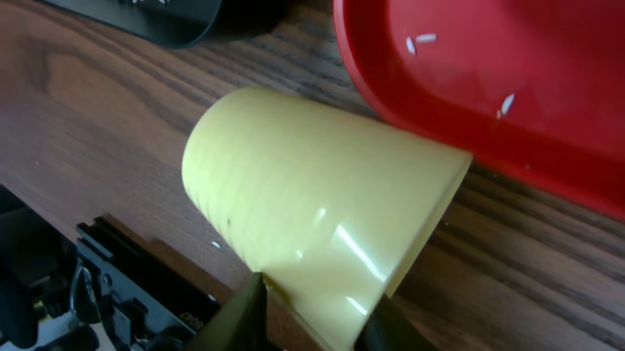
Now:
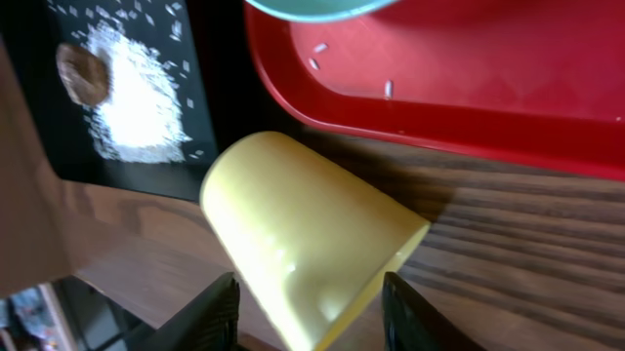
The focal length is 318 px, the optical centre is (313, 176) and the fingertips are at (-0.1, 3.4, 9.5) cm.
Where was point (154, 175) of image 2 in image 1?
[93, 9]
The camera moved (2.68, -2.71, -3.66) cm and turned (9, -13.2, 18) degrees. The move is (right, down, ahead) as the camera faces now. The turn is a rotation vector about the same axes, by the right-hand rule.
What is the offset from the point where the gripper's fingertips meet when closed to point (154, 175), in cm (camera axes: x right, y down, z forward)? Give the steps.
Same point in image 1: (93, 9)
Lens distortion: small
With the camera's turn undone = (93, 9) rotated by (-9, 13.2, -18) degrees = (169, 135)
Shift in y = 135 − 175 = -40 px
Pixels from centre = 135 − 176 = -41 px
Depth = (focal length × move down − pixels from centre × move ahead) / shift = (318 × (-2.71) − (-41) × (-3.66)) / (-40) = (-861.78 − 150.06) / (-40) = -1011.84 / (-40) = 25.3 cm
Right of the camera = (x − centre x) × depth / focal length = (154 − 313) × 25.3 / 318 = -12.7 cm
Down from the camera = (y − centre y) × depth / focal length = (175 − 176) × 25.3 / 318 = -0.1 cm
Offset = (right, down, depth) − fingertips = (-12.7, -0.1, 25.3) − (-0.1, 3.4, 9.5) = (-12.6, -3.5, 15.8) cm
Between the fingers? no
